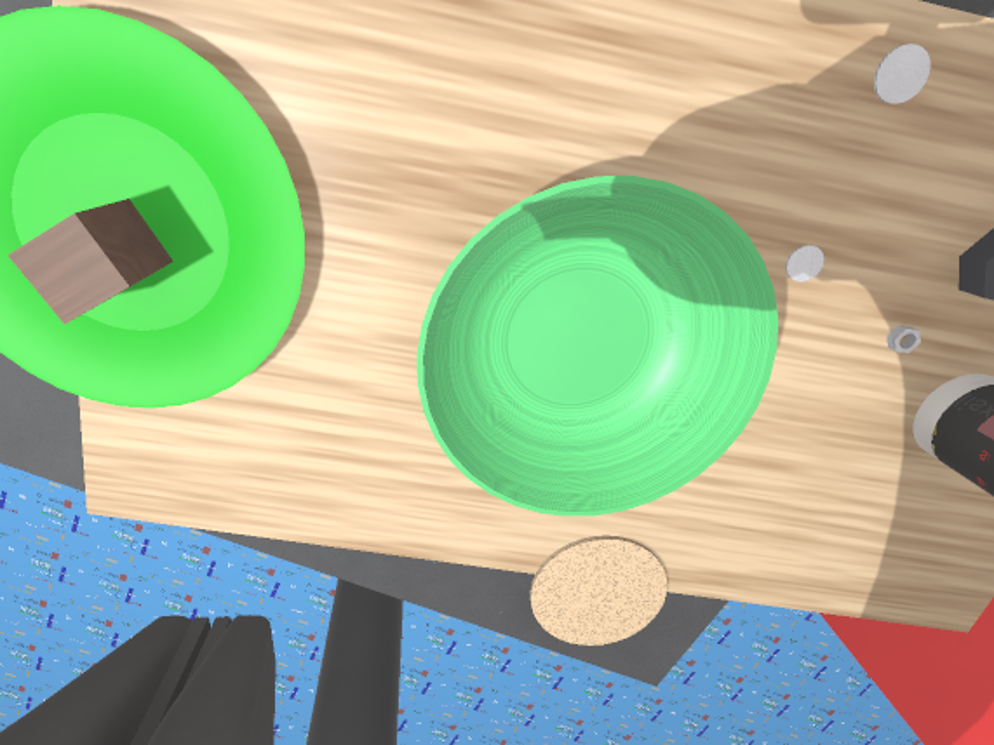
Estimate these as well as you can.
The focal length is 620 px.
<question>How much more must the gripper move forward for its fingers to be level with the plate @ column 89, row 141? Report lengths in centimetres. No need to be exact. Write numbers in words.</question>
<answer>twenty-four centimetres</answer>
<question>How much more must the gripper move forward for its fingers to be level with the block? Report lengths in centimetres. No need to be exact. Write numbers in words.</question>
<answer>nineteen centimetres</answer>
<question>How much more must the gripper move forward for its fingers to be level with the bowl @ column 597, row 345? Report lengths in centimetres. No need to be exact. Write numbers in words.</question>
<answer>twenty-five centimetres</answer>
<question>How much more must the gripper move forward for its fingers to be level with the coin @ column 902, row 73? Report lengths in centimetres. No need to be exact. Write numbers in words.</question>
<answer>twenty-five centimetres</answer>
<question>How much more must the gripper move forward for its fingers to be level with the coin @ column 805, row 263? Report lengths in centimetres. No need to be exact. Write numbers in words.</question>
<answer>twenty-five centimetres</answer>
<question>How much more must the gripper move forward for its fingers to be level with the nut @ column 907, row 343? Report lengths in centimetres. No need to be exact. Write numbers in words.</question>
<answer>twenty-five centimetres</answer>
